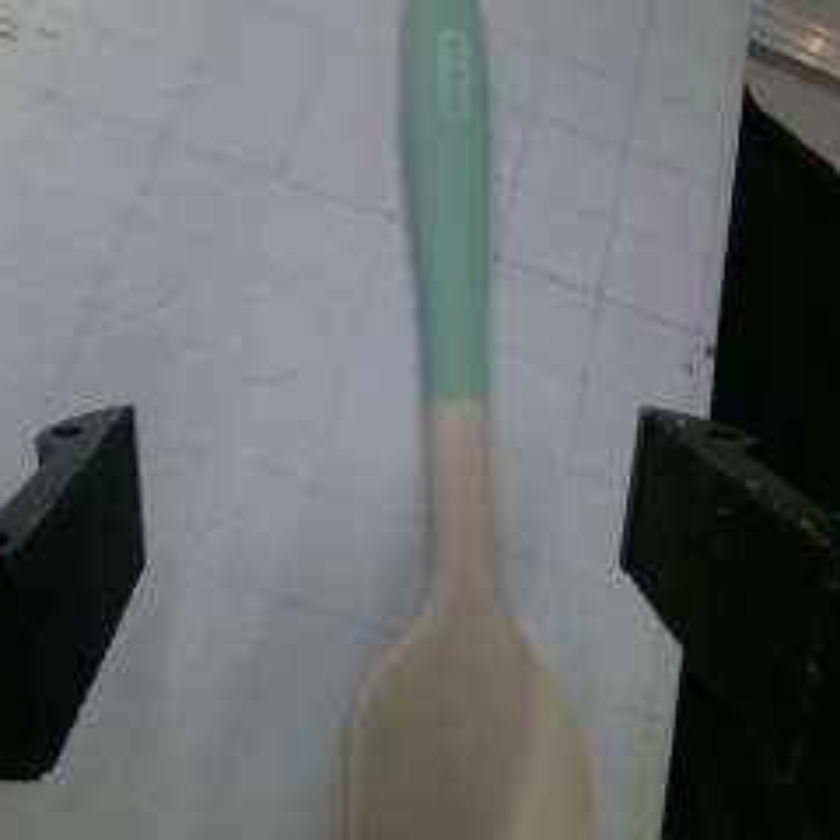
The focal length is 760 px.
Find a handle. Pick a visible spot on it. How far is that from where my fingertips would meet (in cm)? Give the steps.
Where the fingertips would meet: at (376, 470), depth ≈ 11.4 cm
Handle: at (449, 134), depth ≈ 16.4 cm
Forward = object depth - fingertip depth = 16.4 - 11.4 = 5.0 cm
Right of the fingertips ≈ 2.0 cm
Down from the fingertips ≈ -6.9 cm
Distance = sqrt(forward^2 + right^2 + down^2) = sqrt(5.0^2 + 2.0^2 + (-6.9)^2) = 8.8 cm
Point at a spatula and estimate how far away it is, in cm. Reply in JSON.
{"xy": [467, 747], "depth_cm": 12.7}
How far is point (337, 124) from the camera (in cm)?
16.2
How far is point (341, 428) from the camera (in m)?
0.14
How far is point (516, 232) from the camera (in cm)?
16.2
